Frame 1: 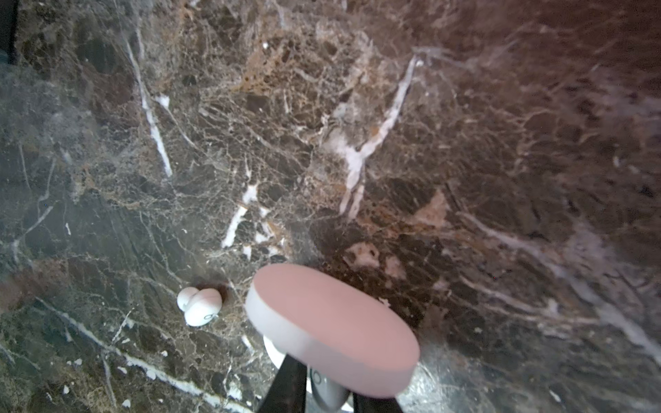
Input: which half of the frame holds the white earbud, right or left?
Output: Left.
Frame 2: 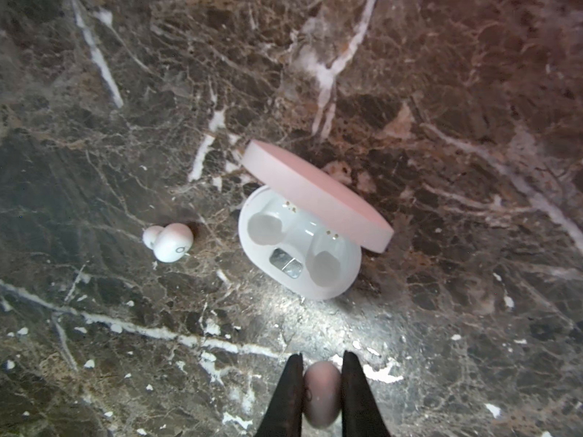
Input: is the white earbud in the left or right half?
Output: Left.
